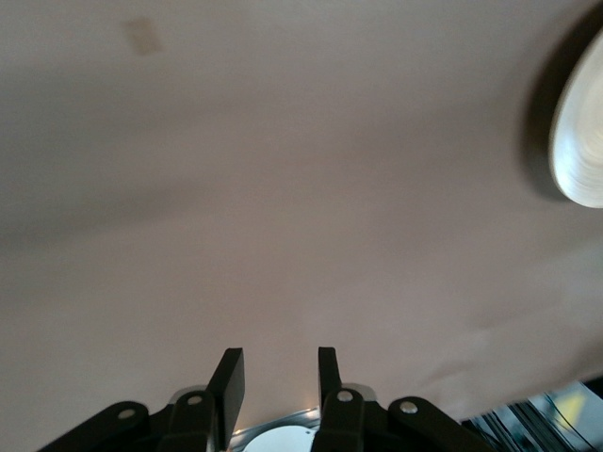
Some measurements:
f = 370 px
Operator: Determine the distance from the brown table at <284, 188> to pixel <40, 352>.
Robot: In the real scene, the brown table at <284, 188> and pixel <40, 352> are separated by 39.6 cm, point to point.
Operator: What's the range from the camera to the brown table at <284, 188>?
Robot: The brown table at <284, 188> sits 45.4 cm from the camera.
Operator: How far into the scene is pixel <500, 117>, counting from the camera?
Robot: The camera sees pixel <500, 117> at a depth of 47.8 cm.
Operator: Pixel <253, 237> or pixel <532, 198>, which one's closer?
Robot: Between pixel <532, 198> and pixel <253, 237>, the one closer to the camera is pixel <253, 237>.
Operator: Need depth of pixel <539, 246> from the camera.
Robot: The camera sees pixel <539, 246> at a depth of 61.9 cm.
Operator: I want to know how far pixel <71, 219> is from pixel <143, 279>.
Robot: The Euclidean distance from pixel <71, 219> to pixel <143, 279> measures 11.1 cm.
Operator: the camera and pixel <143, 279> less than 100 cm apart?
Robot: yep
